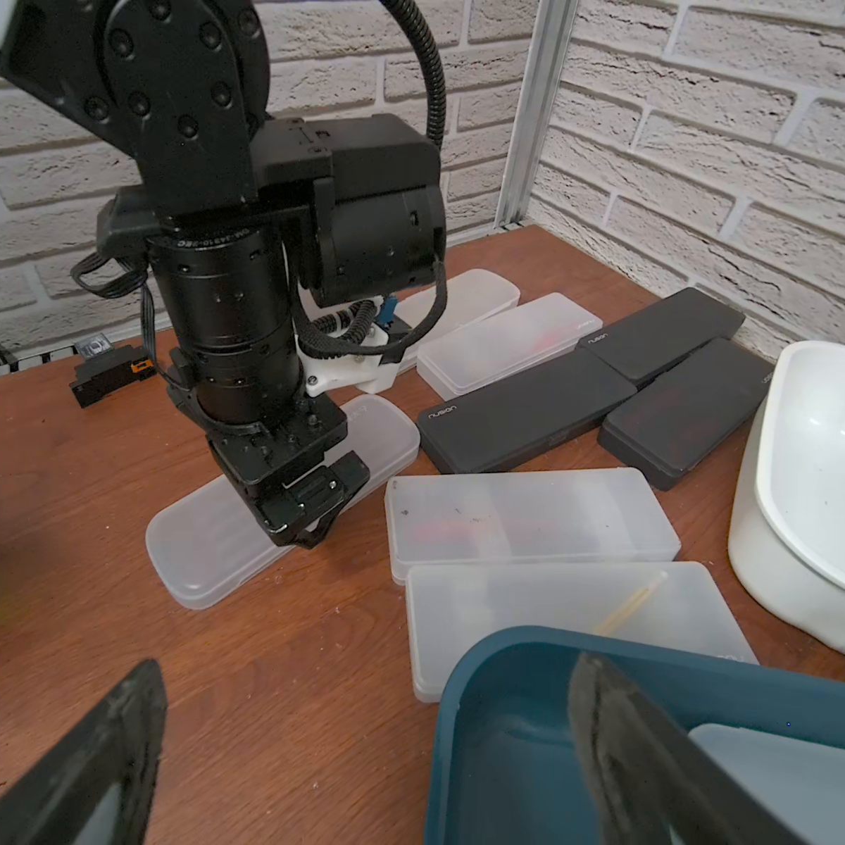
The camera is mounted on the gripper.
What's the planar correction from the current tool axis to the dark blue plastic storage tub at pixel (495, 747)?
Right: 6.4 centimeters; down: 17.3 centimeters.

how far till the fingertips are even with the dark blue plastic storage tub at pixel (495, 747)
9.0 centimeters.

